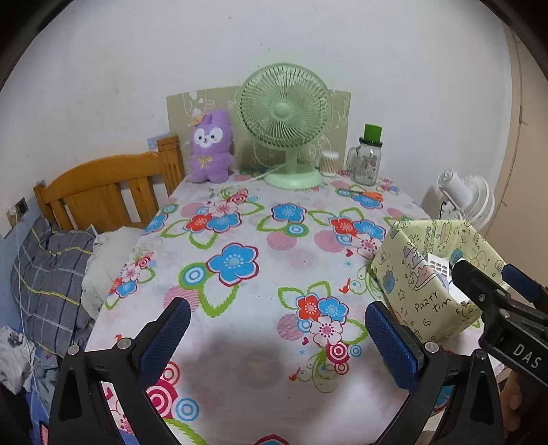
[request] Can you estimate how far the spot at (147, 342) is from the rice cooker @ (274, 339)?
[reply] Rice cooker not found.
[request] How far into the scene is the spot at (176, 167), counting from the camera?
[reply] Approximately 60.9 centimetres.
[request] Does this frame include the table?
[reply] Yes.
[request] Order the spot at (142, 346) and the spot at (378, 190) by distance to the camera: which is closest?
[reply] The spot at (142, 346).
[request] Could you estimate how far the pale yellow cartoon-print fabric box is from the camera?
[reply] Approximately 18.6 centimetres.
